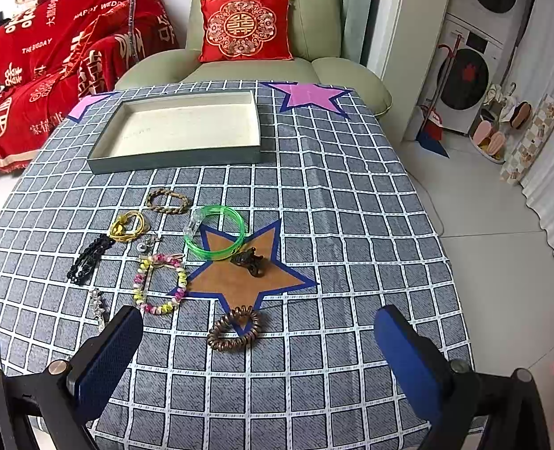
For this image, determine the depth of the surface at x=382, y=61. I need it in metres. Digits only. 1.142
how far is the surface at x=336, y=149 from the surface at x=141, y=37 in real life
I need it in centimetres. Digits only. 132.7
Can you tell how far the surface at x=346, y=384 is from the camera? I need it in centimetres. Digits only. 23.2
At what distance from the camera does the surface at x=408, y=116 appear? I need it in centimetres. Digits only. 142.0
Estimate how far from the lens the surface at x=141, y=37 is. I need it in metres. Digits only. 1.066
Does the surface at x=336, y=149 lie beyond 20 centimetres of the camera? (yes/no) yes
